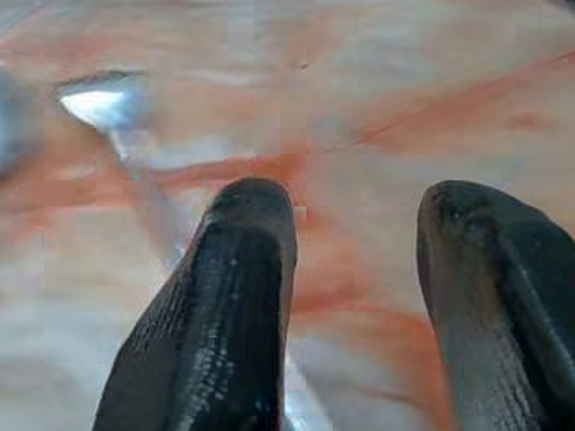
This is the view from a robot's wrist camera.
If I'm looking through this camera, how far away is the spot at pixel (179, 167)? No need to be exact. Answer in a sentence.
The range from the camera to the spot at pixel (179, 167) is 22 cm.
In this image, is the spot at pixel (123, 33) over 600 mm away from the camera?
no
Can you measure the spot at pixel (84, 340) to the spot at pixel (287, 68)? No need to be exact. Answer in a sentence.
From the spot at pixel (84, 340) to the spot at pixel (287, 68) it is 17 cm.
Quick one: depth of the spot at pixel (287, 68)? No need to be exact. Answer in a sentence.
Measured from the camera, the spot at pixel (287, 68) is 29 cm away.
